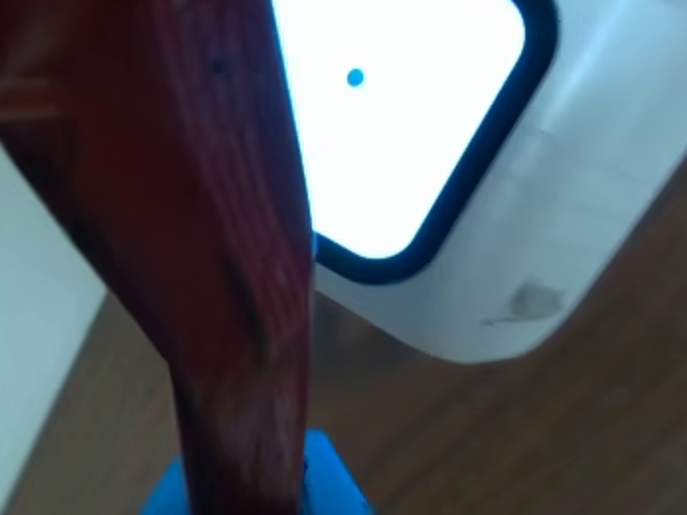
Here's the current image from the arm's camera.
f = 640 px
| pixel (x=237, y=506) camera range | 66 mm |
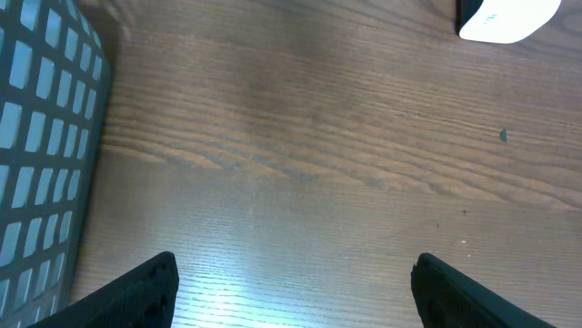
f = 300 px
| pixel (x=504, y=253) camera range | 356 mm |
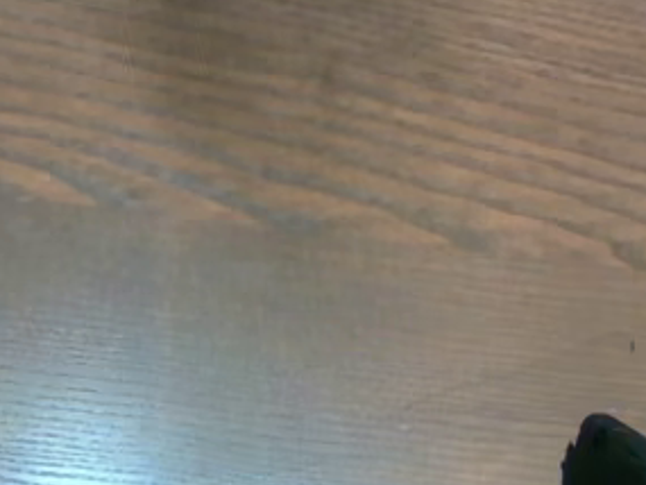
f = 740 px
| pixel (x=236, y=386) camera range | 328 mm |
